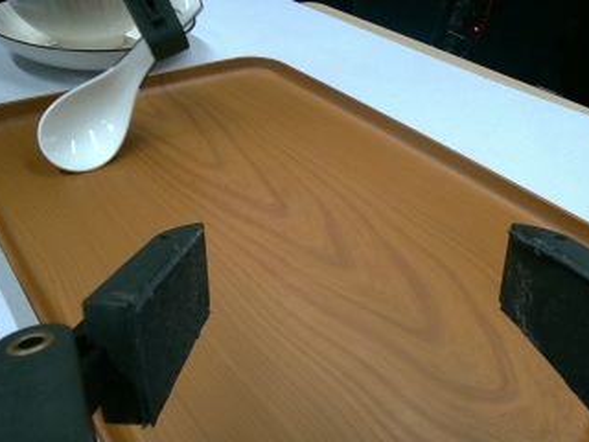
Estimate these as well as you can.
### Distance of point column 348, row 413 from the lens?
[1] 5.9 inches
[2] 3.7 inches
1

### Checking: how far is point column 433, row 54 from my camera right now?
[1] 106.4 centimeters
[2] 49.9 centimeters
2

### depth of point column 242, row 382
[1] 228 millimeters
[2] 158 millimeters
2

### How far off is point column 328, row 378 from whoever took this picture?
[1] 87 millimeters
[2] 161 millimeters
2

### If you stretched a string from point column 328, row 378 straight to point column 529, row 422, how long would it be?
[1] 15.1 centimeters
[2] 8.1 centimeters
2

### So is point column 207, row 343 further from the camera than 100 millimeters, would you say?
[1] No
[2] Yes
2

